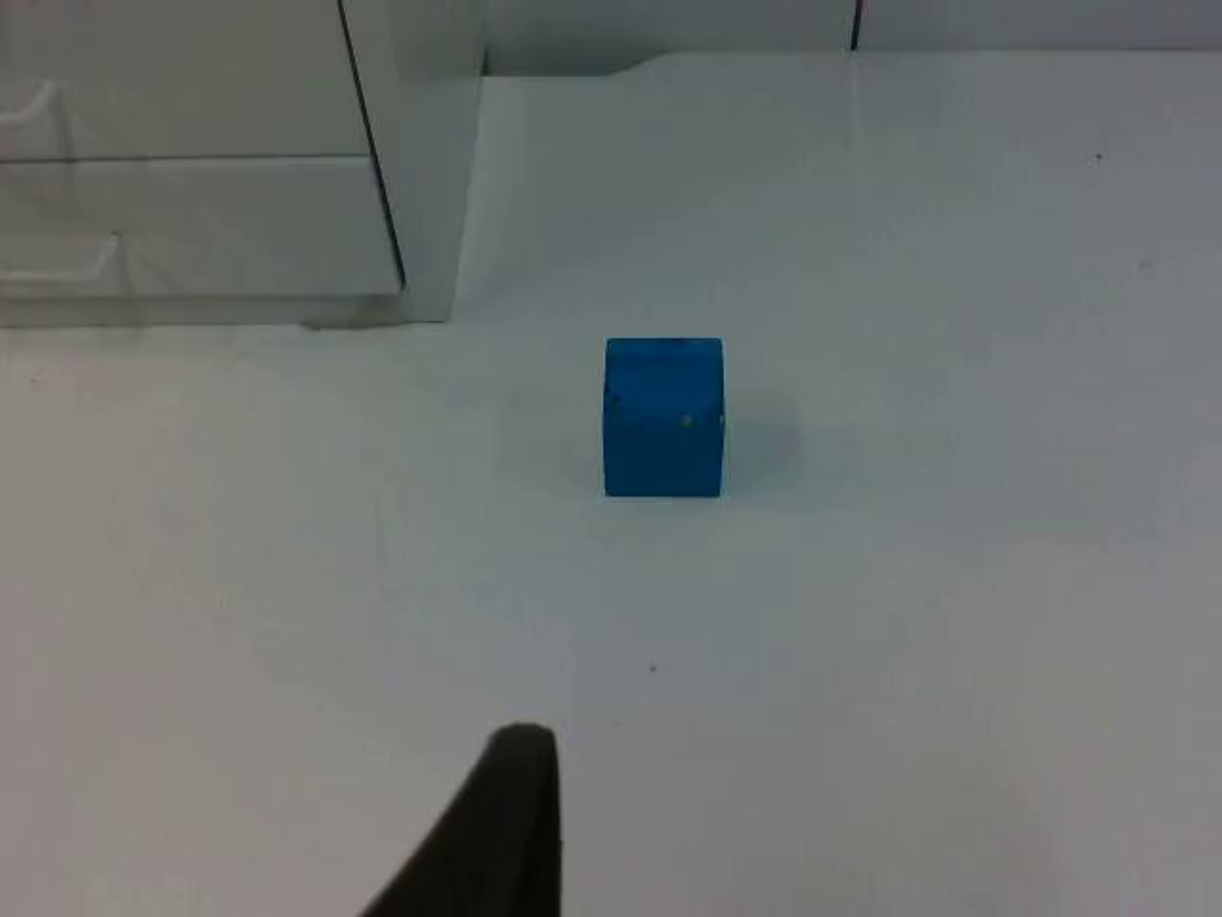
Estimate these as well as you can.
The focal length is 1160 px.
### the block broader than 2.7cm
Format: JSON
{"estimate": true}

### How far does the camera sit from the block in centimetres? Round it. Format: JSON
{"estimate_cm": 47}

